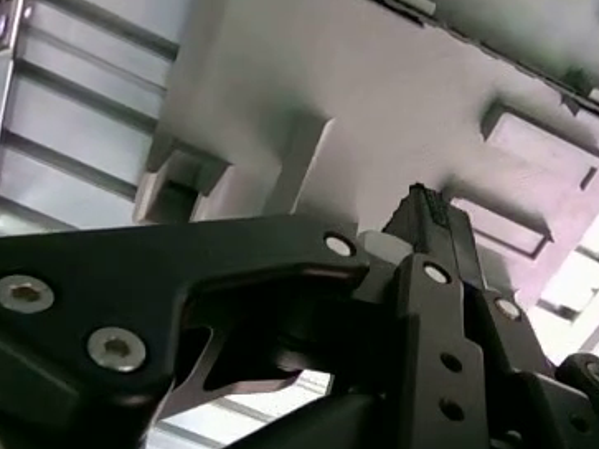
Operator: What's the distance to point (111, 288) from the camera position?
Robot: 0.09 metres.
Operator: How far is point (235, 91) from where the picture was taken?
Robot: 0.32 metres.
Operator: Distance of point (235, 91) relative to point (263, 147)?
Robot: 0.03 metres.
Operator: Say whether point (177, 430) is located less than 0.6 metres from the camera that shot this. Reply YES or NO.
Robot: YES.
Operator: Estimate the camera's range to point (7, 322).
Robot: 0.08 metres.
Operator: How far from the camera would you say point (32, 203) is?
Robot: 0.37 metres.
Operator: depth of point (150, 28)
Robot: 0.31 metres.
